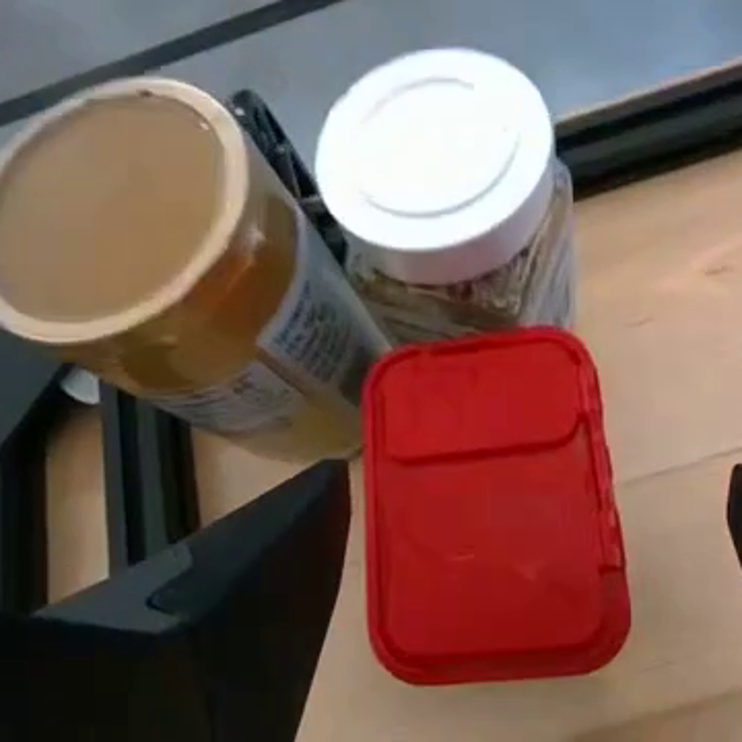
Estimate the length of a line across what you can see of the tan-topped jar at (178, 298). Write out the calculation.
Actual size ≈ 5.7 cm
Edge pixels: (131, 394), (254, 147)
Size in pixels = √((254 - 131)² + (394 - 147)²) = 276 px
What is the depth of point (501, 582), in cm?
12.0
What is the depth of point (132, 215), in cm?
12.8
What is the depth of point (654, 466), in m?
0.205
